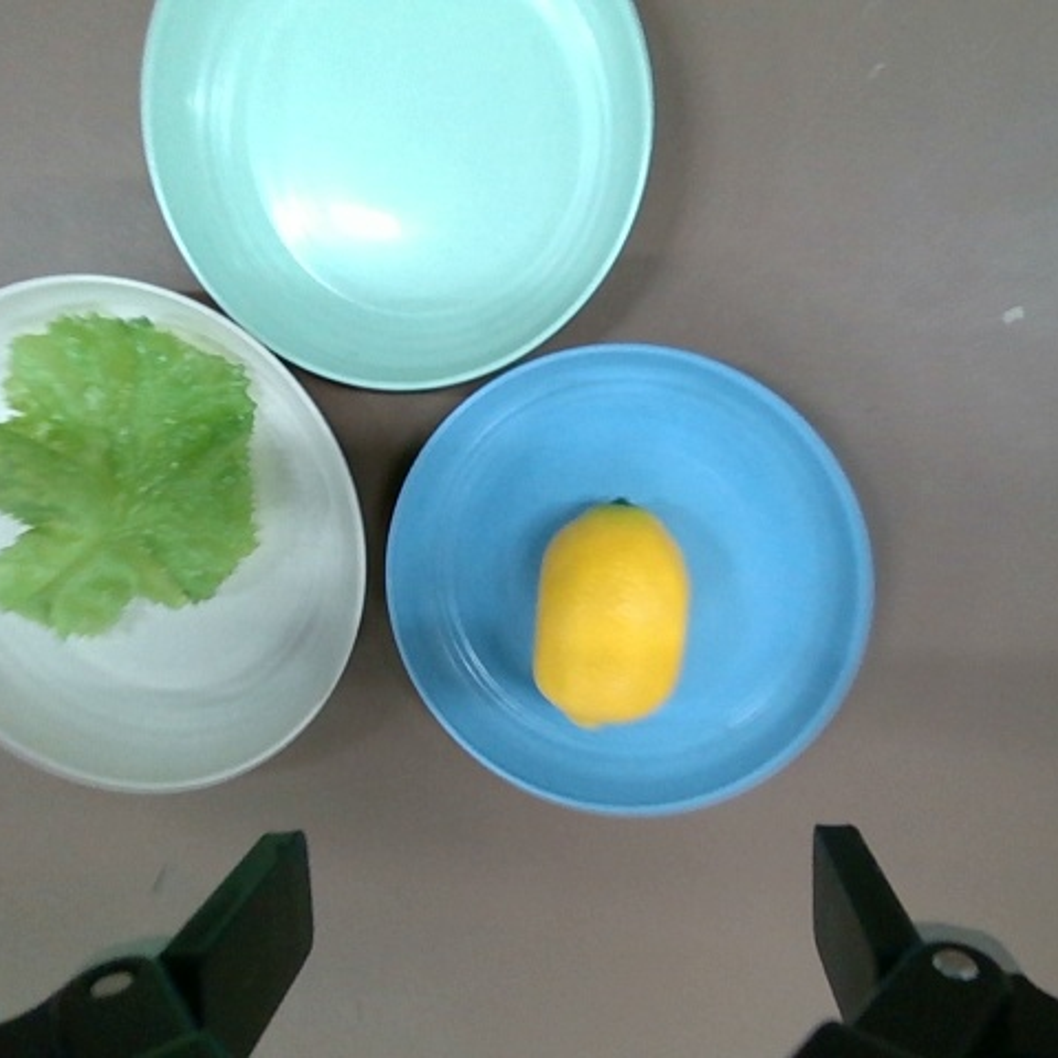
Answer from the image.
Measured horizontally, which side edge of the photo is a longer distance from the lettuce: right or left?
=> right
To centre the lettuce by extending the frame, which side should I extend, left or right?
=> left
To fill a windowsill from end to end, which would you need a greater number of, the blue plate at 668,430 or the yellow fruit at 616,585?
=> the yellow fruit
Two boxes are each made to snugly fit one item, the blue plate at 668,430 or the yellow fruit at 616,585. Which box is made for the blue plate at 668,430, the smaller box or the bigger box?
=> the bigger box
